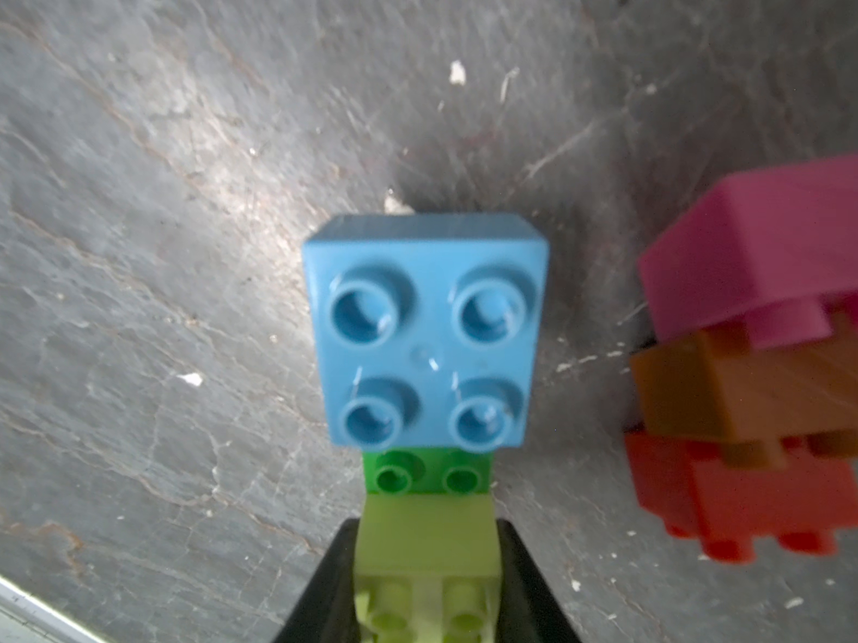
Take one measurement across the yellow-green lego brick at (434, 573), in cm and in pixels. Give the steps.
Real size ≈ 3.0 cm
Edge pixels: (354, 573), (501, 573)
Size in pixels = 501 − 354 = 147 px
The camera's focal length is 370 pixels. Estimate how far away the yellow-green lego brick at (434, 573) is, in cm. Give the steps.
Depth = focal length × real size ÷ size in pixels = 370 × 3.0 ÷ 147 = 7.6 cm
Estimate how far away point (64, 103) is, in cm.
7.0
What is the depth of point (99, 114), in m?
0.071
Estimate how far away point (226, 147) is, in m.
0.073
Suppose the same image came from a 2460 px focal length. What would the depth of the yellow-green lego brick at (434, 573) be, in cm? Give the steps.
Depth = focal length × real size ÷ size in pixels = 2460 × 3.0 ÷ 147 = 50.2 cm
